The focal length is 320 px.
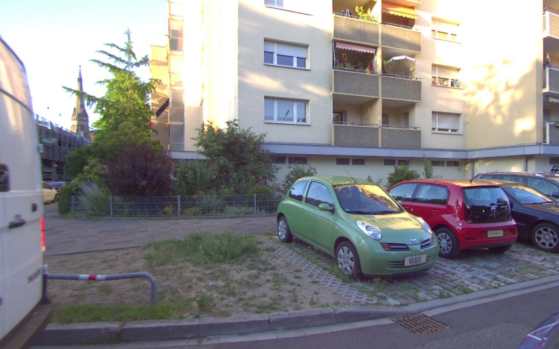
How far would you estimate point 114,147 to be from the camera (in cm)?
1619

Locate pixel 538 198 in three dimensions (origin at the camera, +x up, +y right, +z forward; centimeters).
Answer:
(-56, 629, 766)

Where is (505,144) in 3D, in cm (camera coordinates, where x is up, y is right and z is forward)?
(163, 1263, 1770)

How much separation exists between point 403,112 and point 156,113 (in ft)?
68.1

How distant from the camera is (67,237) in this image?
745cm

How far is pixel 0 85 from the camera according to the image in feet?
6.86

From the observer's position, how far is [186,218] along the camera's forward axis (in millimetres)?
10076

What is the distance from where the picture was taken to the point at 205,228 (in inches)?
333

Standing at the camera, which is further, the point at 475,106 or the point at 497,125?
the point at 475,106

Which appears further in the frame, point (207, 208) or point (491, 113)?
point (491, 113)

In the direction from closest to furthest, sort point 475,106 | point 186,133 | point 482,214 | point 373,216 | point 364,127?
point 373,216 → point 482,214 → point 364,127 → point 475,106 → point 186,133

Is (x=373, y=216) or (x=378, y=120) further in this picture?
(x=378, y=120)

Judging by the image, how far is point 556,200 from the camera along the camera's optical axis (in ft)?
24.3

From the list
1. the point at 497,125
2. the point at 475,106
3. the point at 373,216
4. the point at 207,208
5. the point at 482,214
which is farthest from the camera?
the point at 475,106

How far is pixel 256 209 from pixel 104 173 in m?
5.26

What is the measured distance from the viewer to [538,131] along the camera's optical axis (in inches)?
635

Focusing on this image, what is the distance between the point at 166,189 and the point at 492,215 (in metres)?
9.73

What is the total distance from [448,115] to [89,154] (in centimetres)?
2022

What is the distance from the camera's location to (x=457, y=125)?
19815 millimetres

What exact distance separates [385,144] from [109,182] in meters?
13.4

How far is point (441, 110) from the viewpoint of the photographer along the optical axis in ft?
63.7

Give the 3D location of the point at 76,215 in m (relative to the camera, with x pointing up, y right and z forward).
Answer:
(-1.44, -7.50, 11.78)

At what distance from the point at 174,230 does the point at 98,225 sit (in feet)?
8.74
